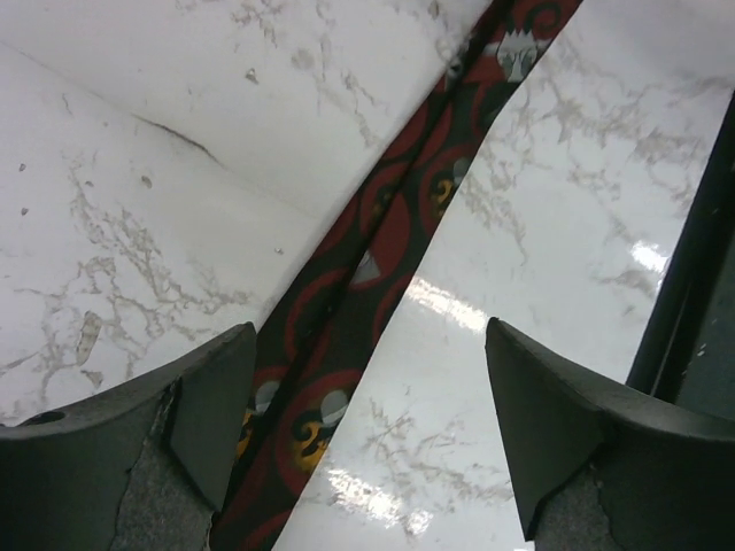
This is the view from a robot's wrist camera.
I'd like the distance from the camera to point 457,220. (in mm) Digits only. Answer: 279
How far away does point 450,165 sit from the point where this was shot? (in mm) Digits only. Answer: 271
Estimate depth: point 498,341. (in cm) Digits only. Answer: 13.8
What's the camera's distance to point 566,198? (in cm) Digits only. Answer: 29.9
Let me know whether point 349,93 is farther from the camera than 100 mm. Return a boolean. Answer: True
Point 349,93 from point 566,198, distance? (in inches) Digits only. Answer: 6.2
